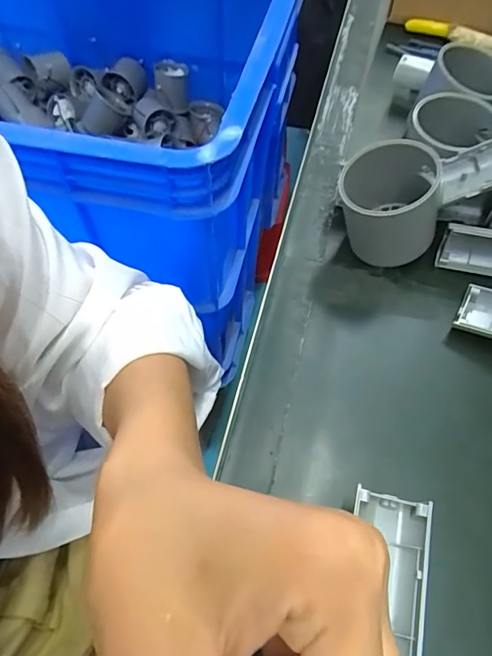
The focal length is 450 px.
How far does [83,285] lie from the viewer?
0.26 m

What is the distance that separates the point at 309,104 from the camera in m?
0.86

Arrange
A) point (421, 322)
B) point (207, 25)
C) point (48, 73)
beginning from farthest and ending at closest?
point (48, 73) → point (207, 25) → point (421, 322)

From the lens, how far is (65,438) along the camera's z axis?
1.122ft

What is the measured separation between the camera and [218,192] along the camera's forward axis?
34.8 centimetres

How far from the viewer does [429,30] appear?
45.3cm

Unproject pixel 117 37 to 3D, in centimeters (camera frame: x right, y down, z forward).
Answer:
(-18.4, -42.0, 72.2)

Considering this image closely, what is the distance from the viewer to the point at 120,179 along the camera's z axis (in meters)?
0.34

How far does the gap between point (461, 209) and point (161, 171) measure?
205mm

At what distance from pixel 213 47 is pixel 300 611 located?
74.5cm

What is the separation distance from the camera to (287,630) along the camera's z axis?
88mm

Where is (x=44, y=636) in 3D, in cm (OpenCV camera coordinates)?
(-14.6, 22.7, 31.0)

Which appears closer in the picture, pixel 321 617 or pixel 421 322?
pixel 321 617

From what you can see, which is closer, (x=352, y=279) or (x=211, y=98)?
(x=352, y=279)

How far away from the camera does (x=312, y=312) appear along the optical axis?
28.5cm

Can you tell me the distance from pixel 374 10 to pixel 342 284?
1.196 feet

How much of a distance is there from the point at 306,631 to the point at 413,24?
525 mm

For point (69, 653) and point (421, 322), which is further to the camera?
point (69, 653)

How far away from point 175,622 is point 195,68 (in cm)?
79.4

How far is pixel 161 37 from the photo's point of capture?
0.70 m

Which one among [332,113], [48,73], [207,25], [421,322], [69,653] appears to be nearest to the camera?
[421,322]

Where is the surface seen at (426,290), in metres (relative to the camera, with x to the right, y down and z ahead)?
(0.121, -0.023, 0.294)

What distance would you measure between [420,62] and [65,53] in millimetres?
599
